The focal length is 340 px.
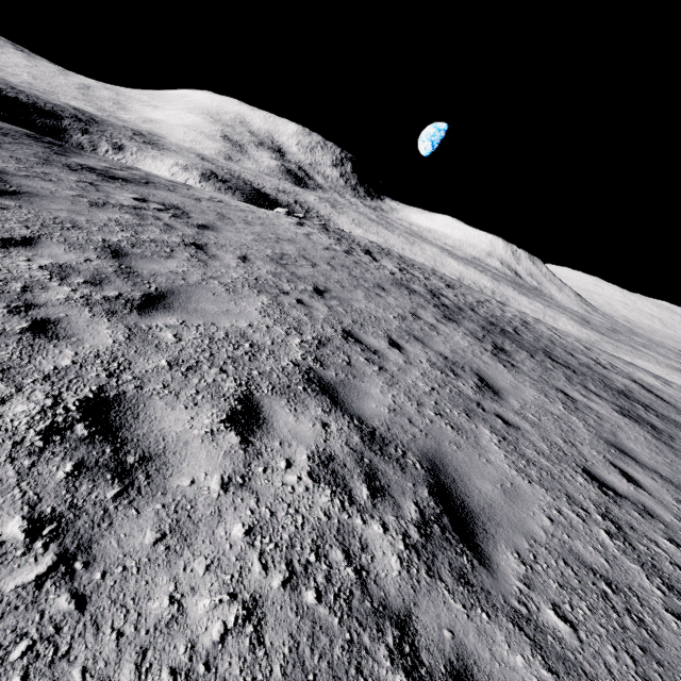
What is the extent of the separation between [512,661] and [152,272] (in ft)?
19.0

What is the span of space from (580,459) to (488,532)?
3257mm

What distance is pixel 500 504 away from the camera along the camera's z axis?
324 cm

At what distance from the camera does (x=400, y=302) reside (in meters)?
10.5

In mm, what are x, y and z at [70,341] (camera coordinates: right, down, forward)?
(-2415, 5, 3049)

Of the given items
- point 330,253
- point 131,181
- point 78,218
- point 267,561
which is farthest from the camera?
point 330,253

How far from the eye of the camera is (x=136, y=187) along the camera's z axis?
10.7 metres

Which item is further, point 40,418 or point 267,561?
point 40,418

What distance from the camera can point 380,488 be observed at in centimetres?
278

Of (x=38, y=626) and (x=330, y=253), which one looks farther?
(x=330, y=253)

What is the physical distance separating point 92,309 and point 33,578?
114 inches

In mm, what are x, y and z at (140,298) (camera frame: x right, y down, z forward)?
(-2525, -532, 4309)

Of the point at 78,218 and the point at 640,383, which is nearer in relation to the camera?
the point at 78,218

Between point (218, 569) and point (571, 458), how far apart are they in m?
5.17

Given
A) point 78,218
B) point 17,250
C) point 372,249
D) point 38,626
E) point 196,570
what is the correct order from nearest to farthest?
point 38,626, point 196,570, point 17,250, point 78,218, point 372,249

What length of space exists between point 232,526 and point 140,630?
2.05 feet

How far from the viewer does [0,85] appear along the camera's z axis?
72438mm

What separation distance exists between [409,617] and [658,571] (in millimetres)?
3043

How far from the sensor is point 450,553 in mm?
2459

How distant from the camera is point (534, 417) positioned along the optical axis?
19.5ft

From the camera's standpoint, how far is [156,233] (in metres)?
7.13

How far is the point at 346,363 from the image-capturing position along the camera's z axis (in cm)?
484

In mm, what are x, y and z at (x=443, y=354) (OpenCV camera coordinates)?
(2177, 305, 7219)
